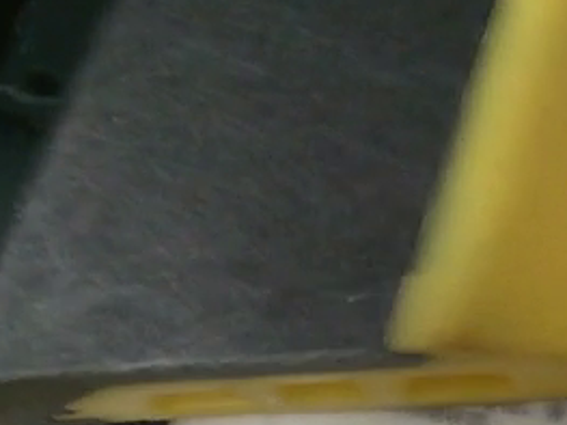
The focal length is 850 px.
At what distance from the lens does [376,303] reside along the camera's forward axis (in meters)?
0.061

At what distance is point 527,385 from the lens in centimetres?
7.0

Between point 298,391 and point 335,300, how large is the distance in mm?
13

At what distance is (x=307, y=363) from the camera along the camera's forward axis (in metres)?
0.061

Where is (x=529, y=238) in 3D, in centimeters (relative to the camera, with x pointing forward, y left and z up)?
(6.3, -1.9, -0.2)

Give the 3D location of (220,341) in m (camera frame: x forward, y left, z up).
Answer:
(0.062, 0.004, -0.009)

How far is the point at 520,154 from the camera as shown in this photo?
63 mm

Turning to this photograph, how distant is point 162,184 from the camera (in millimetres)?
67

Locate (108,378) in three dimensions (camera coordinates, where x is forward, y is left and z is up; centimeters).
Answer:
(6.5, 1.3, -1.3)

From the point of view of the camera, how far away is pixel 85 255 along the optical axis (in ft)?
0.216

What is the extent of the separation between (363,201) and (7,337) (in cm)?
2.8

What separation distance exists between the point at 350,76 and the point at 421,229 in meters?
0.014

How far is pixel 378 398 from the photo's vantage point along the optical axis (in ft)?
0.240

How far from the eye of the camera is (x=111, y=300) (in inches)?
2.53

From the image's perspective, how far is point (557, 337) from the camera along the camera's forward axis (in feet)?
0.208

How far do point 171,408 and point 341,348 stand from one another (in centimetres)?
2.4
